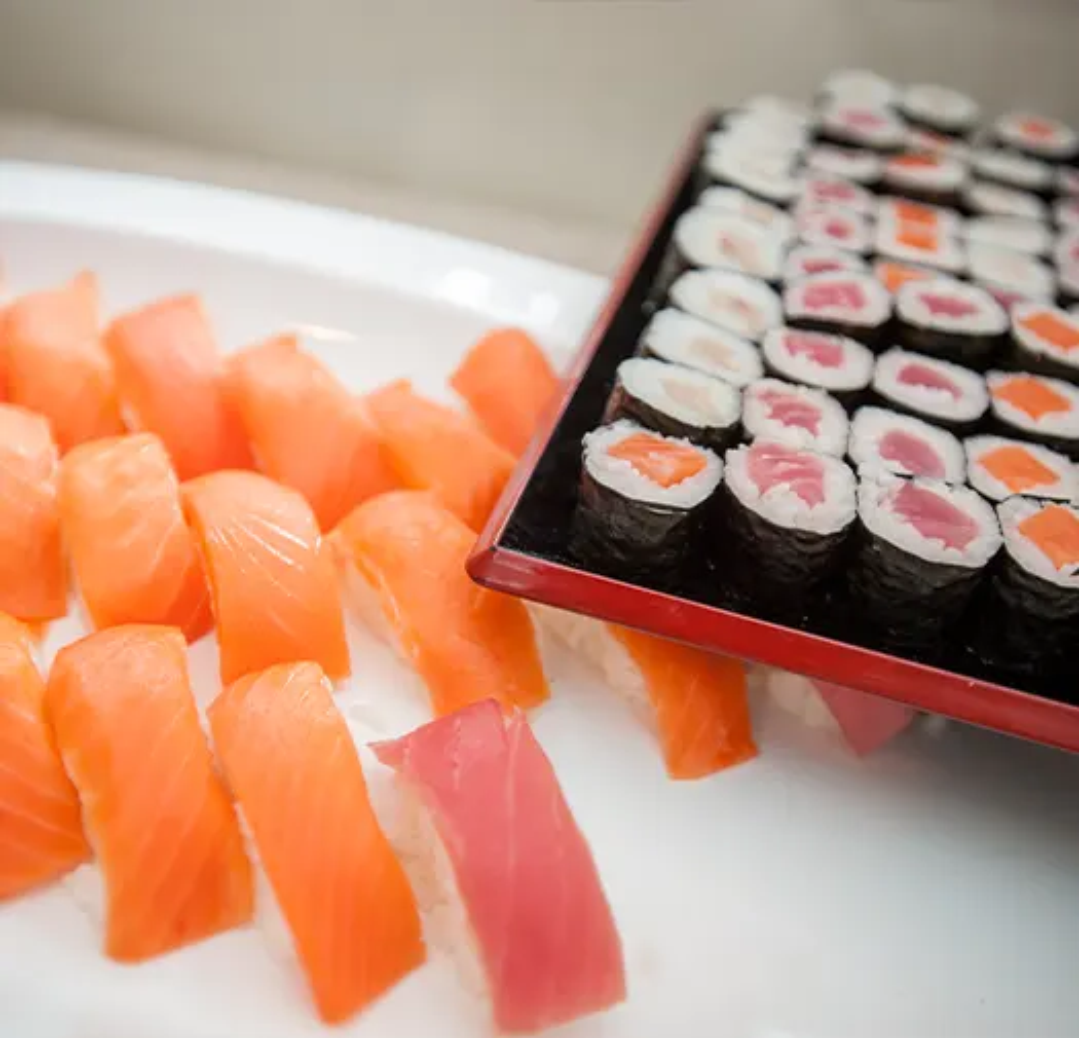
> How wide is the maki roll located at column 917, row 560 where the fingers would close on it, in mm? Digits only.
25
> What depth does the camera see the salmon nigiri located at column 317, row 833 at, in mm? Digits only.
312
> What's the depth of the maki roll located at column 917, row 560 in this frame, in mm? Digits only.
350
